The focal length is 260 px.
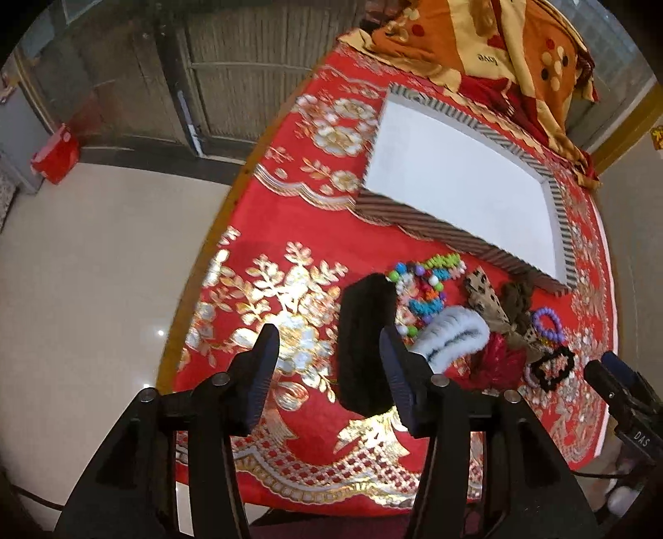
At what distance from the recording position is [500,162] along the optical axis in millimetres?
319

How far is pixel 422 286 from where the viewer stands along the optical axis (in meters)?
0.230

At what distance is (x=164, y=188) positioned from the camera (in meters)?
1.126

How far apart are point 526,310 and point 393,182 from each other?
21.6cm

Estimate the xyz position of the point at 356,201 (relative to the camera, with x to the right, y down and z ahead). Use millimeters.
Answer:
(27, -66, 234)

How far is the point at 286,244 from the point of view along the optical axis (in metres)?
0.231

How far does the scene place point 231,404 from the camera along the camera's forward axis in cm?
7.1

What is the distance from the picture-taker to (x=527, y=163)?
31.2 cm

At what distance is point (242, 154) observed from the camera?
1.161 meters

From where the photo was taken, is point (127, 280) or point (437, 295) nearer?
point (437, 295)

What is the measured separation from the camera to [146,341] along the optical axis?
0.906m

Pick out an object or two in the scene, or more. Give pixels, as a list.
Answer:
- black fuzzy hair band [363,344]
- bright beaded bracelet [422,289]

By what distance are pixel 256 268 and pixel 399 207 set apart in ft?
0.456

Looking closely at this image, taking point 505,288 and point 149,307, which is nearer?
point 505,288

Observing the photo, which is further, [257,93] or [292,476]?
[257,93]

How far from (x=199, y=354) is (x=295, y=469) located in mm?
129

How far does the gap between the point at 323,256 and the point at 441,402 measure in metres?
0.180

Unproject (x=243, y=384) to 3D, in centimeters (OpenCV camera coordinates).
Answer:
(-2.9, 3.8, 7.7)
